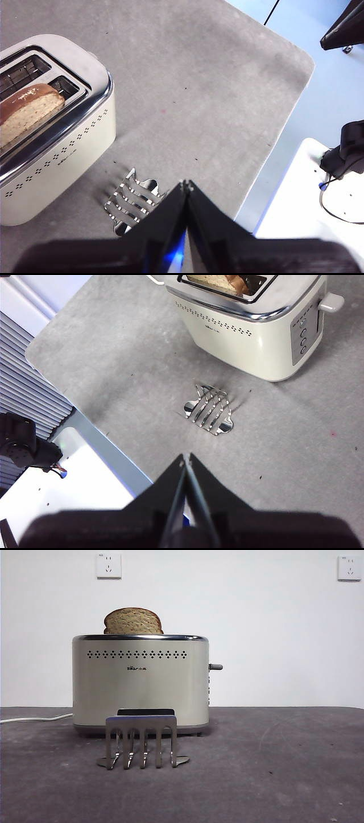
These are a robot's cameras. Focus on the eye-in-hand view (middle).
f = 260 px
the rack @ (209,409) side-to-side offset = 4.6 cm to the right
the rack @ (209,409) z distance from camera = 50.3 cm
